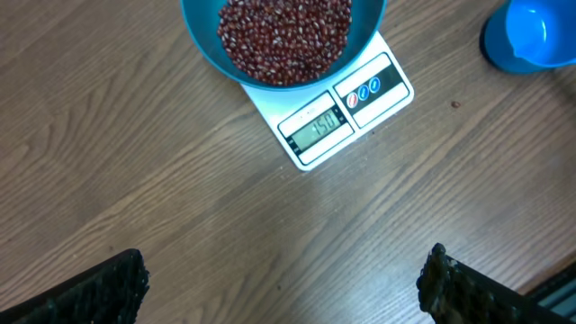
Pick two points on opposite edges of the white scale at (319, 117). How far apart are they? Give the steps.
True size ≈ 15.4 cm
Edge pixels: (271, 130), (390, 51)
Size in pixels = √((390 − 271)² + (130 − 51)²) = 143 px
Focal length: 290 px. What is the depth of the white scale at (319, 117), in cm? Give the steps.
Depth = focal length × true size ÷ size in pixels = 290 × 15.4 ÷ 143 = 31.2 cm
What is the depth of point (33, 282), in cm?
35.8
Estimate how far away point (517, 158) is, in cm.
33.3
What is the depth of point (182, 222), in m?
0.349
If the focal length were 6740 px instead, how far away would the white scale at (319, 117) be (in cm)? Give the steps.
Depth = focal length × true size ÷ size in pixels = 6740 × 15.4 ÷ 143 = 725.8 cm
